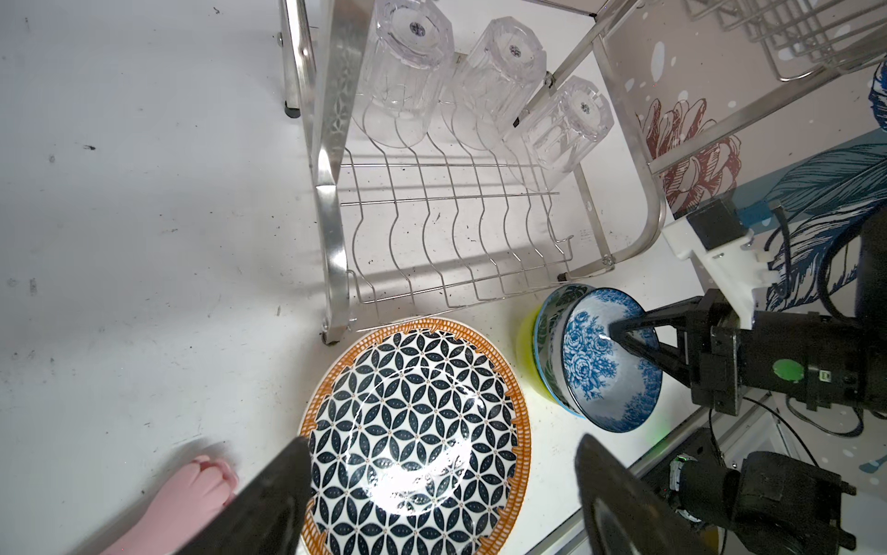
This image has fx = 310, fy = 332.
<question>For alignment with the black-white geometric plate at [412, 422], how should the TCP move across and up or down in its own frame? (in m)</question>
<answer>left 0.024 meters, then down 0.155 meters</answer>
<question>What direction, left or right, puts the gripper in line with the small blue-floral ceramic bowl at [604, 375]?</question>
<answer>right</answer>
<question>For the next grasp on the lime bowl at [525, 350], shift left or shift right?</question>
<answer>right</answer>
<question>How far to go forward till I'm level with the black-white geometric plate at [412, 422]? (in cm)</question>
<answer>13.6 centimeters</answer>
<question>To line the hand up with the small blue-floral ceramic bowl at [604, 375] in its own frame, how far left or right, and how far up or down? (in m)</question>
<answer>right 0.170 meters, then down 0.146 meters</answer>
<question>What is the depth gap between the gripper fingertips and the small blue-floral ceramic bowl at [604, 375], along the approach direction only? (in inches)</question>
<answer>7.0 inches</answer>
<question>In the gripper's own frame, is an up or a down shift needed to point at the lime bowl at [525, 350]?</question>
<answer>down</answer>
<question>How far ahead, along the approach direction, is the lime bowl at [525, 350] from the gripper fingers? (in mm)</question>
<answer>196 millimeters</answer>
